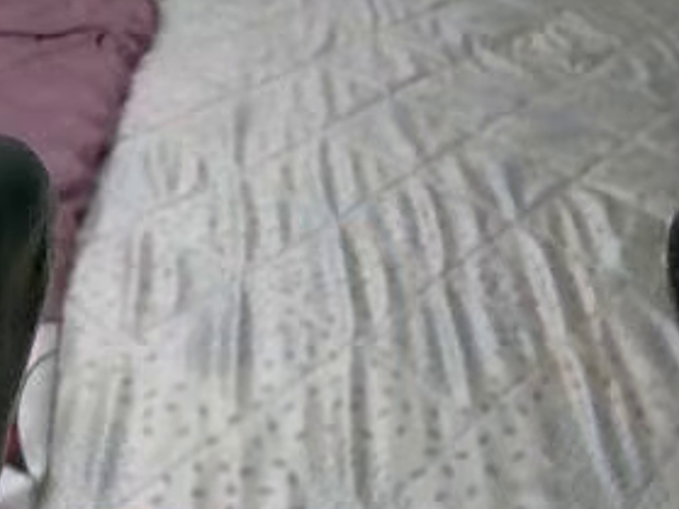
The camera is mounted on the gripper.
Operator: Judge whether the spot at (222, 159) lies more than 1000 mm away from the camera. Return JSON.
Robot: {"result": false}
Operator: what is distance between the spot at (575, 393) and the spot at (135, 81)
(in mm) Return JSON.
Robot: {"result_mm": 482}
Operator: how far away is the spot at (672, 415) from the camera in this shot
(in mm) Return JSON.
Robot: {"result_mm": 623}
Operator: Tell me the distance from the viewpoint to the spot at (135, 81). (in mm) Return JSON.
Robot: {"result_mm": 881}
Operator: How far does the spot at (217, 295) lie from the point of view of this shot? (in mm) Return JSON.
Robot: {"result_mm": 665}
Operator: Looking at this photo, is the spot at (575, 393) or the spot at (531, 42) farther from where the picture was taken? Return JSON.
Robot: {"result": "spot at (531, 42)"}
